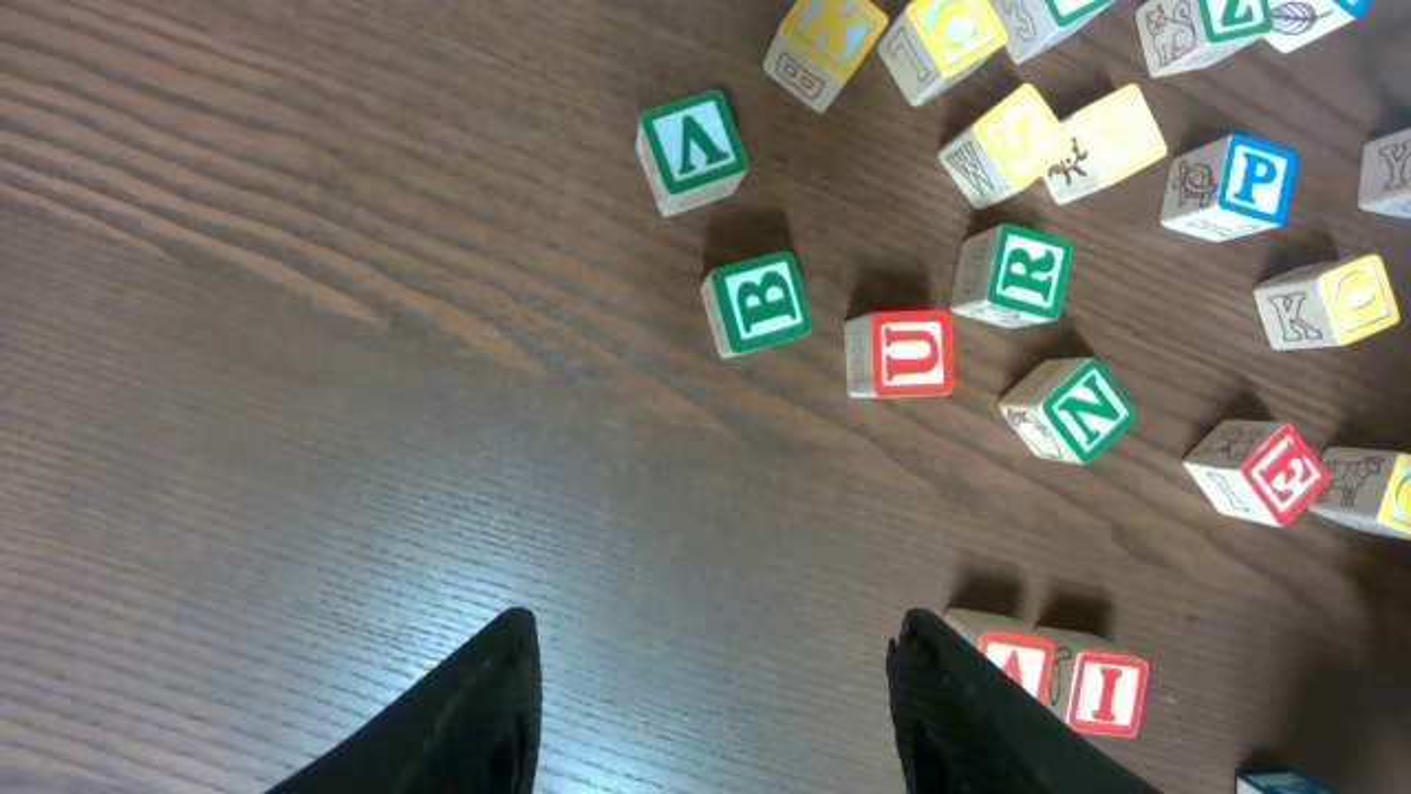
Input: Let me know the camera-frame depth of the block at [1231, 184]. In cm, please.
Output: 27.1 centimetres or so.
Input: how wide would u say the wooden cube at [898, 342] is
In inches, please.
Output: Close to 1.6 inches.
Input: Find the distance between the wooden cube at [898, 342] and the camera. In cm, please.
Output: 25.3 centimetres from the camera.
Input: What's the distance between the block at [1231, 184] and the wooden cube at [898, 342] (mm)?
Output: Close to 148 millimetres.
